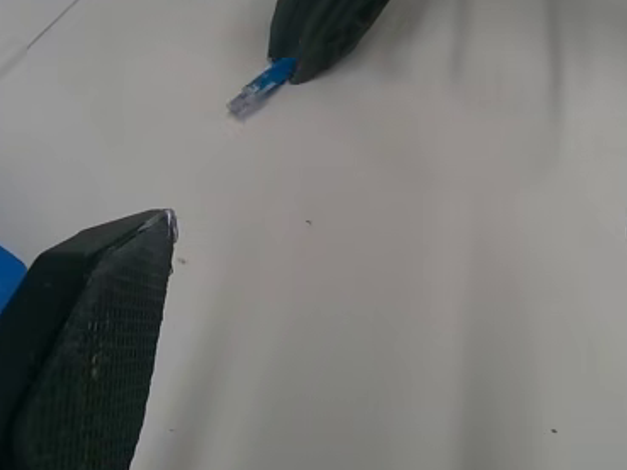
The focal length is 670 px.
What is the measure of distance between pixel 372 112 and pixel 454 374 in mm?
138

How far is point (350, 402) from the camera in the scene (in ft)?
0.71

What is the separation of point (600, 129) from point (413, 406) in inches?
6.07

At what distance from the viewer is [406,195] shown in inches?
10.75

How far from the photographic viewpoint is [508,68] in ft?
1.04

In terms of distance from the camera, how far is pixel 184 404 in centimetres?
22.2

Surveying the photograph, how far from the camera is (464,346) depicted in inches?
8.80

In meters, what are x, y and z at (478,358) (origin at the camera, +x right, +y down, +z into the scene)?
(0.054, 0.040, 0.220)

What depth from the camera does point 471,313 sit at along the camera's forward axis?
232mm

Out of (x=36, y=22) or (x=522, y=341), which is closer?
(x=522, y=341)

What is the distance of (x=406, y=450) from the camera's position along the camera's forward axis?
204 mm

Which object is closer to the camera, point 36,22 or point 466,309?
point 466,309

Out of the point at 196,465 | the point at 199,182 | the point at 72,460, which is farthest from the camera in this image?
the point at 199,182

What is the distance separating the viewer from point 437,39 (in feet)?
1.11

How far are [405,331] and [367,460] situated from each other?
45 millimetres

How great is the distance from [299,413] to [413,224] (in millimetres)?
87

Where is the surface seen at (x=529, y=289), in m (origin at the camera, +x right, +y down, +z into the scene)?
(0.076, 0.019, 0.235)

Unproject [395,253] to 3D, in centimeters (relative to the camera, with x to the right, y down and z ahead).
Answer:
(3.1, 0.7, 25.3)

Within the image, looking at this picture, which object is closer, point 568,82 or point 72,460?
point 72,460

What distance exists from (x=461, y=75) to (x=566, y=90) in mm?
50

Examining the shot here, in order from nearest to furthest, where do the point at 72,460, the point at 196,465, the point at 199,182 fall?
1. the point at 72,460
2. the point at 196,465
3. the point at 199,182

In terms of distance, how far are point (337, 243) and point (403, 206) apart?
3.2 cm

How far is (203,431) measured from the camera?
0.21 metres
